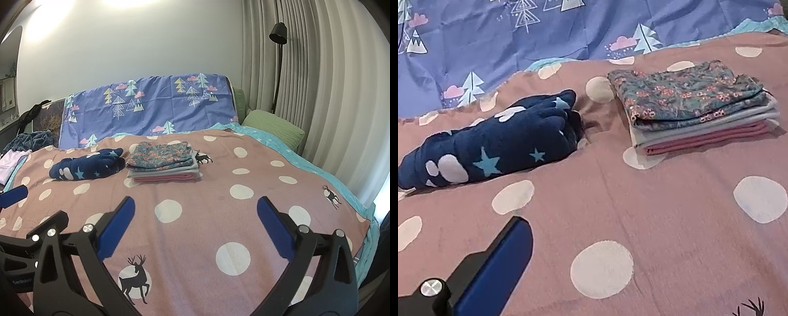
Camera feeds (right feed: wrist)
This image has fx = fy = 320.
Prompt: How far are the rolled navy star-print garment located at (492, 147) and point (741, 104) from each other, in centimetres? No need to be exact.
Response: 40

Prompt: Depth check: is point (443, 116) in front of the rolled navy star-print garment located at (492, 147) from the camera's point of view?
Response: No

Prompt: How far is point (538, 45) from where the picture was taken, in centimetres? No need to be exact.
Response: 101

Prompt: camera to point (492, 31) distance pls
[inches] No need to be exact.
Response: 39

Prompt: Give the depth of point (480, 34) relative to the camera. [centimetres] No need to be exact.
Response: 100

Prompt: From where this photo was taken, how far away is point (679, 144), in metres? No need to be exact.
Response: 0.44

